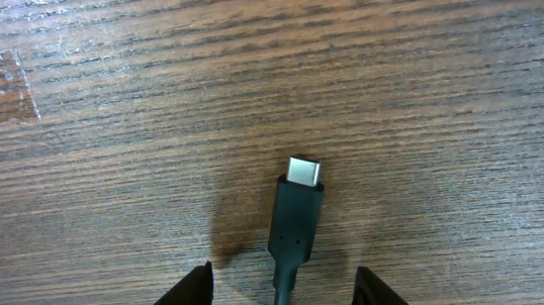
Is the spot at pixel 488,202 more than 0.04 meters from where the picture was taken? True or false?

True

Is the spot at pixel 440,56 more than 0.16 meters from where the picture was taken? True or false?

False

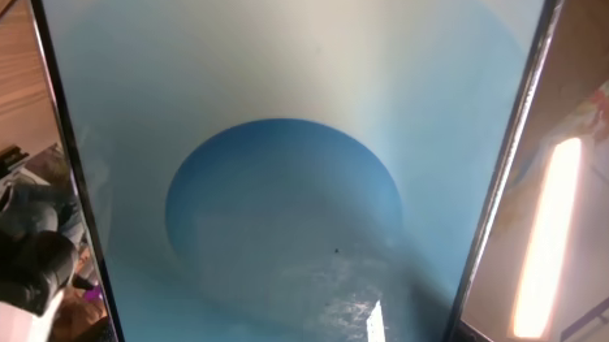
Is the spot at pixel 85,125 more than 0.2 meters from where the picture was taken? True or false?

False

Is the spot at pixel 87,168 more than 0.031 meters from where the picture was taken? True or false?

True

